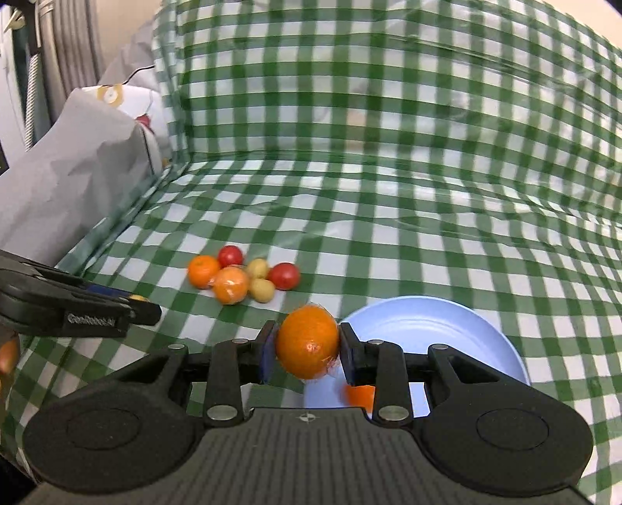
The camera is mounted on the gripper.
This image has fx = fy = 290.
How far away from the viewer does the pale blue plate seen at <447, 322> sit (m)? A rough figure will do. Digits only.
0.26
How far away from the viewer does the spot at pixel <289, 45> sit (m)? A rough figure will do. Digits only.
0.41
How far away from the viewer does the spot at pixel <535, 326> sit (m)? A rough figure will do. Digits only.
0.26
